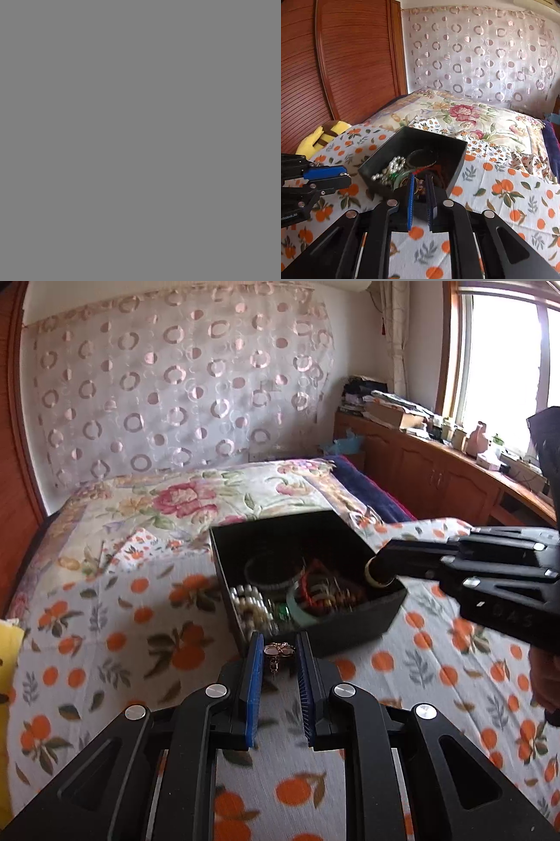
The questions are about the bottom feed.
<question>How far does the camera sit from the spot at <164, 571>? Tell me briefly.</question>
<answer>Maybe 26.8cm.</answer>
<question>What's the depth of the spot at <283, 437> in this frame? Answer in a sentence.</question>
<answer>It's about 196.5cm away.</answer>
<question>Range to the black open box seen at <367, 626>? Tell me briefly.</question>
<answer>18.9cm, roughly.</answer>
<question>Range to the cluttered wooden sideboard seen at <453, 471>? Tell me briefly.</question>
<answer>Looks like 115.8cm.</answer>
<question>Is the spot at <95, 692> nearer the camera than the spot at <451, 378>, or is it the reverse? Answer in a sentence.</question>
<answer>The spot at <95, 692> is in front.</answer>
